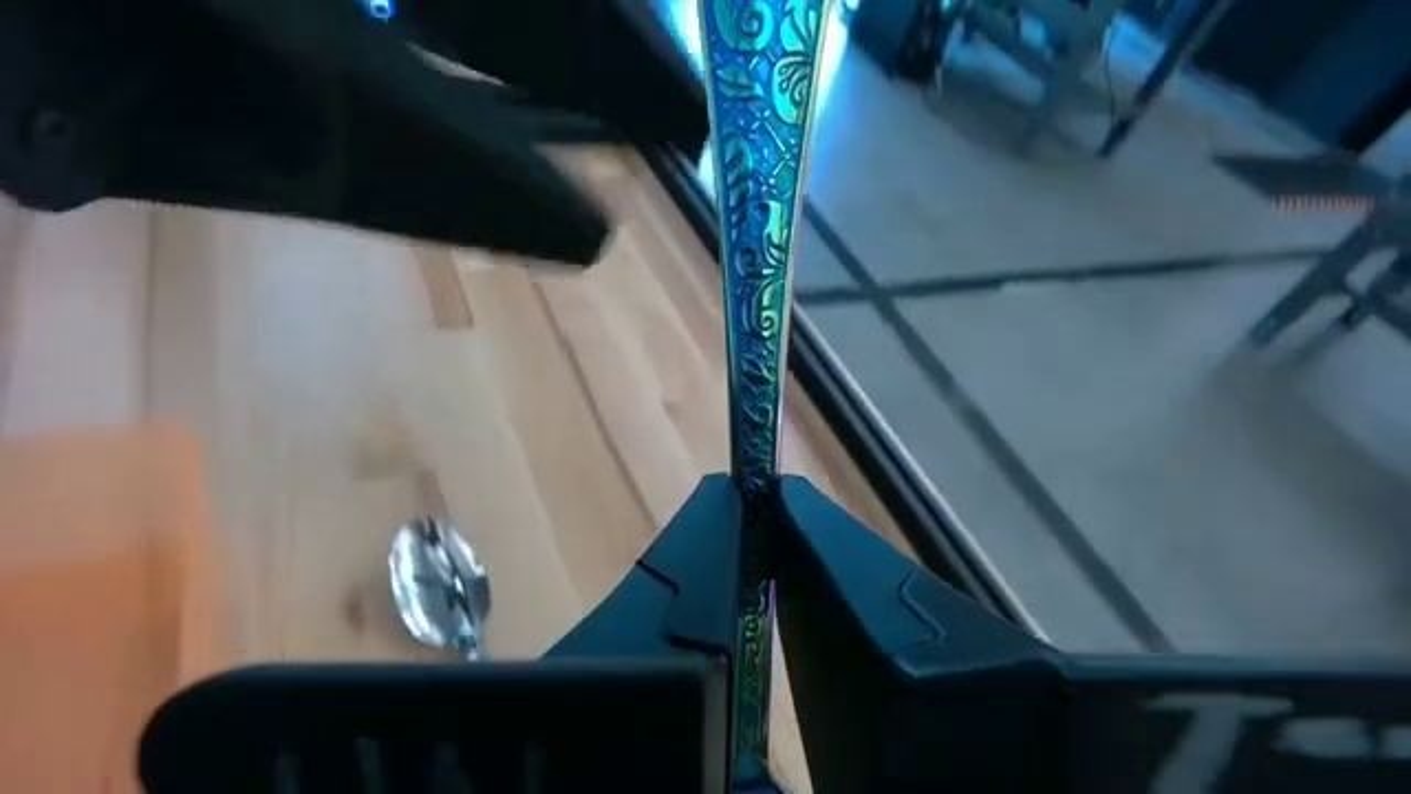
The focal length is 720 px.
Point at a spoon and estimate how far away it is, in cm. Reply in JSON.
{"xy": [433, 565], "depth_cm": 31.5}
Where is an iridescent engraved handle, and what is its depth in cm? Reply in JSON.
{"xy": [746, 36], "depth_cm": 7.8}
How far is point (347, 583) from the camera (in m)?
0.31
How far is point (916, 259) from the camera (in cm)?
239.9
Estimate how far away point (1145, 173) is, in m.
3.38
